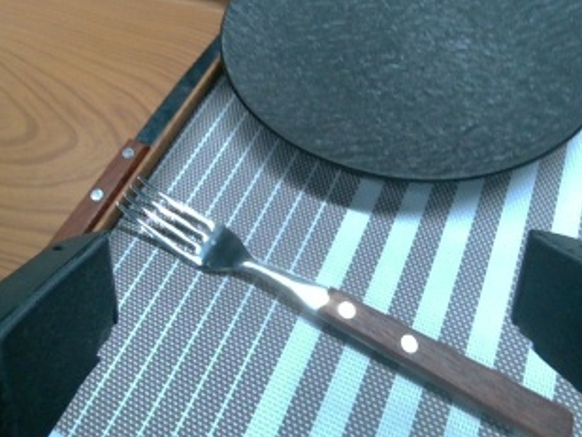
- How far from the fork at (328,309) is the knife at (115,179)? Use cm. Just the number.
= 12.1
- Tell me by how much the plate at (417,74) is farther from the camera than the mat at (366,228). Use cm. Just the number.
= 3.3
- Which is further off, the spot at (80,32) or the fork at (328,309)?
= spot at (80,32)
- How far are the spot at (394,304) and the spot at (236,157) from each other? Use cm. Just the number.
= 11.0
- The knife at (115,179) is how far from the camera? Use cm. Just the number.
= 20.0
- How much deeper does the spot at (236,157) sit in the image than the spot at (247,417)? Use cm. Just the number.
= 6.0
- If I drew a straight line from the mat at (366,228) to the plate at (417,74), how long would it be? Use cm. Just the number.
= 9.8
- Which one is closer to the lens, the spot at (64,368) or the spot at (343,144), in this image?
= spot at (64,368)
